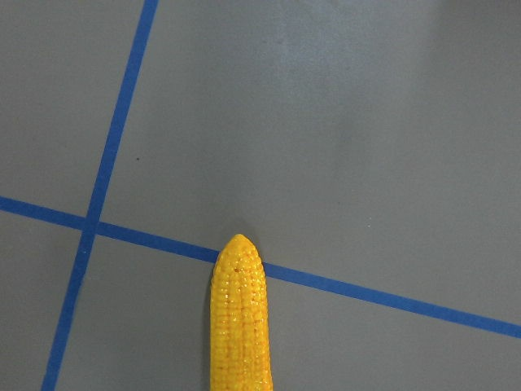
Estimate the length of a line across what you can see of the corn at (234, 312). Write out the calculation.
Real size ≈ 3.8 cm
Edge pixels: (210, 312), (266, 312)
Apparent size = 266 - 210 = 56 px
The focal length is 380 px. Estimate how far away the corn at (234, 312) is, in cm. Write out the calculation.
Distance from the camera = focal length × real size / apparent size = 380 × 3.8 / 56 = 25.8 cm
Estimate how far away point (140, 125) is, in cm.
28.0
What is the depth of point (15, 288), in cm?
27.6
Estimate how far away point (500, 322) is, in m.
0.30
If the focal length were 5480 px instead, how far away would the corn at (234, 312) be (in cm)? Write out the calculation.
Distance from the camera = focal length × real size / apparent size = 5480 × 3.8 / 56 = 371.9 cm
